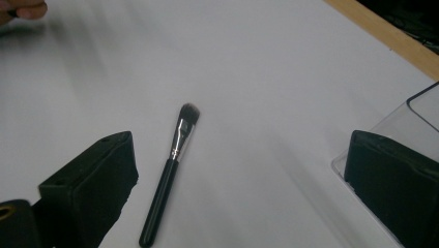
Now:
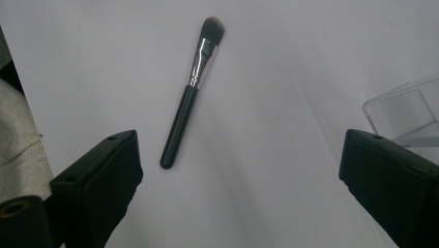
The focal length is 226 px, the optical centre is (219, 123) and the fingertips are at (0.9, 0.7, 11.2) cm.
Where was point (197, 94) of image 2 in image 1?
[178, 166]
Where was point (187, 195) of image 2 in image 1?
out of view
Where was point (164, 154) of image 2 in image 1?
[143, 231]
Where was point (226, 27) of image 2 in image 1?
[201, 111]
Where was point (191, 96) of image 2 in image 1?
[171, 169]
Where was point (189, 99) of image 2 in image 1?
[170, 172]
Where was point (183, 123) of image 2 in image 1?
[164, 196]
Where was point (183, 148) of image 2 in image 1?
[165, 223]
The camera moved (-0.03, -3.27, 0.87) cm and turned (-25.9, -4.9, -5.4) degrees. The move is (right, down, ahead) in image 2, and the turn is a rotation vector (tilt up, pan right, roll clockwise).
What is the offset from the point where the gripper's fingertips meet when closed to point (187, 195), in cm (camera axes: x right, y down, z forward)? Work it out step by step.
Match in image 1: out of view, so can't triangulate
Depth by eye ≈ 19.7 cm
Right of the camera = (x − centre x) × depth ÷ focal length = (187 − 219) × 19.7 ÷ 226 = -2.8 cm
Down from the camera = (y − centre y) × depth ÷ focal length = (195 − 123) × 19.7 ÷ 226 = 6.3 cm
Offset = (right, down, depth) − fingertips = (-2.8, 6.3, 19.7) − (0.9, 0.7, 11.2) = (-3.7, 5.6, 8.5) cm
Would closing now pinch that exact spot? no
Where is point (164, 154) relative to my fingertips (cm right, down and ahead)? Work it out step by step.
Match in image 1: (143, 231)
Lens distortion: small
With the camera's turn undone = (143, 231) rotated by (25.9, 4.9, 5.4) degrees = (166, 115)
Shift in y = 115 − 154 = -39 px
Pixels from centre = 115 − 123 = -8 px
Depth = (focal length × move down − pixels from centre × move ahead) ÷ shift = (226 × (-3.27) − (-8) × 0.87) ÷ (-39) = (-739.02 − (-6.96)) ÷ (-39) = -732.06 ÷ (-39) = 18.8 cm
Right of the camera = (x − centre x) × depth ÷ focal length = (164 − 219) × 18.8 ÷ 226 = -4.6 cm
Down from the camera = (y − centre y) × depth ÷ focal length = (154 − 123) × 18.8 ÷ 226 = 2.6 cm
Offset = (right, down, depth) − fingertips = (-4.6, 2.6, 18.8) − (0.9, 0.7, 11.2) = (-5.5, 1.9, 7.6) cm
Would closing now pinch that exact spot? no
